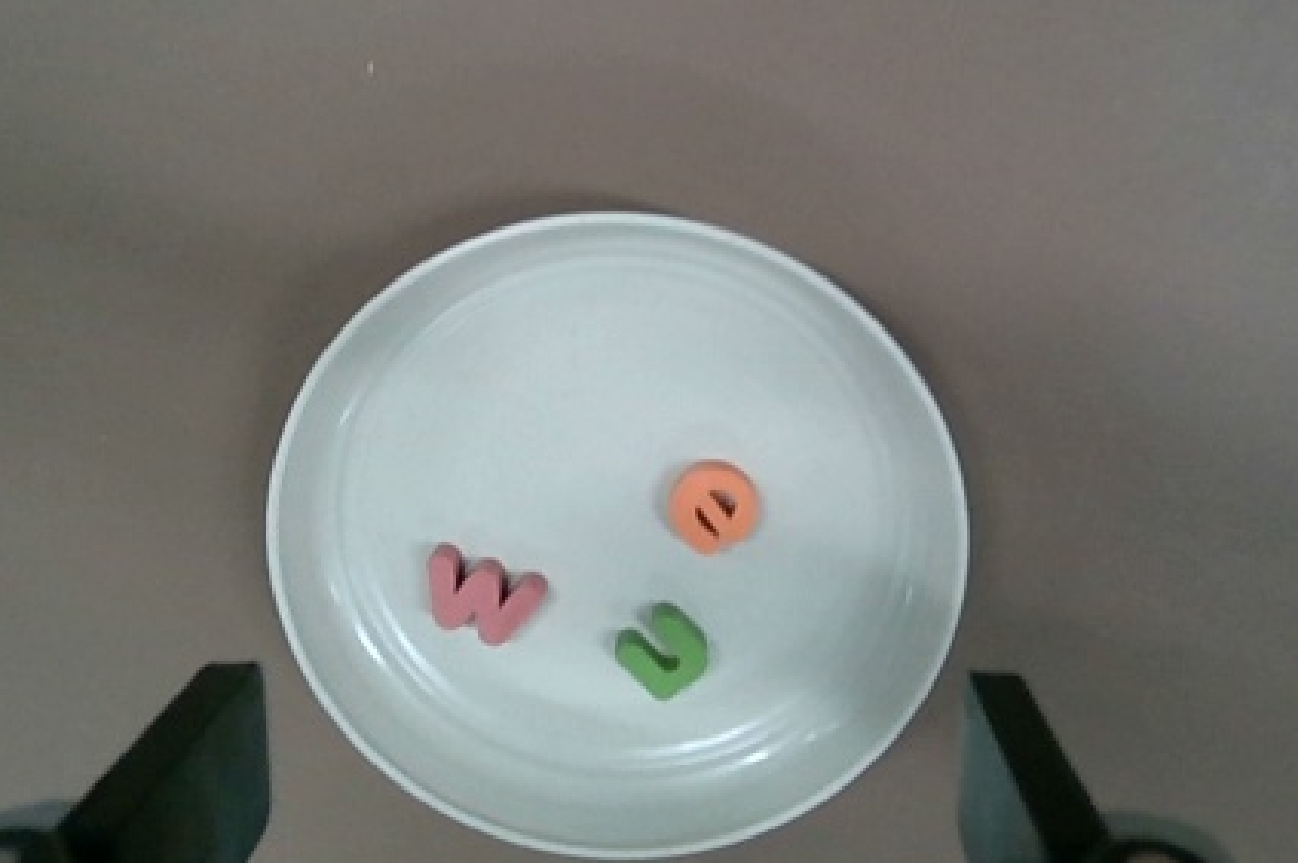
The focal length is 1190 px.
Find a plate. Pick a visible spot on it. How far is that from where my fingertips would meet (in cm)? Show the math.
Where the fingertips would meet: at (624, 699), depth ≈ 16.4 cm
Plate: at (543, 390), depth ≈ 34.6 cm
Ahead = object depth − fingertip depth = 34.6 − 16.4 = 18.2 cm
Right of the fingertips ≈ -3.6 cm
Down from the fingertips ≈ -2.4 cm
Total distance = √(ahead² + right² + down²) = √(18.2² + (-3.6)² + (-2.4)²) = 18.7 cm
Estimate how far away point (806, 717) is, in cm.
36.2
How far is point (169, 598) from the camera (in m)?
0.370
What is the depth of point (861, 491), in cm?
34.8
